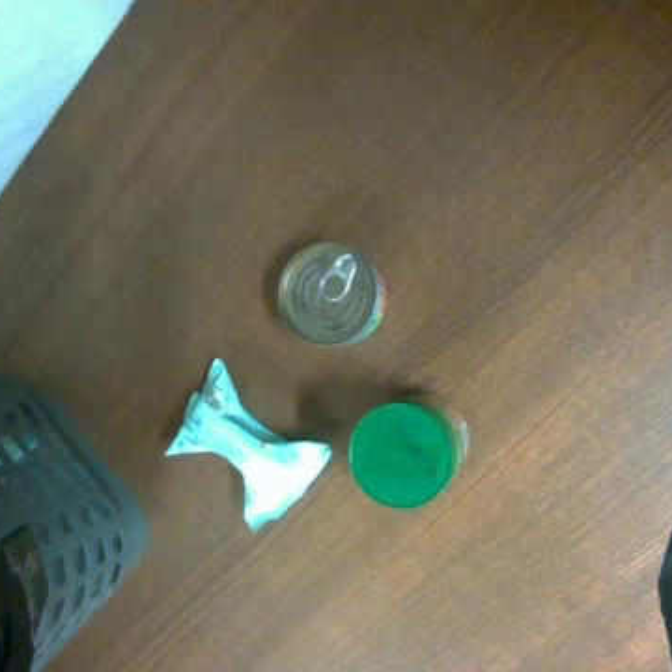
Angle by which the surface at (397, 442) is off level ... 1 degree
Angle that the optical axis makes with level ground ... 71 degrees
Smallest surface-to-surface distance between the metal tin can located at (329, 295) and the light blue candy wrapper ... 6.3 cm
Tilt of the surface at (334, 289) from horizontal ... 3 degrees
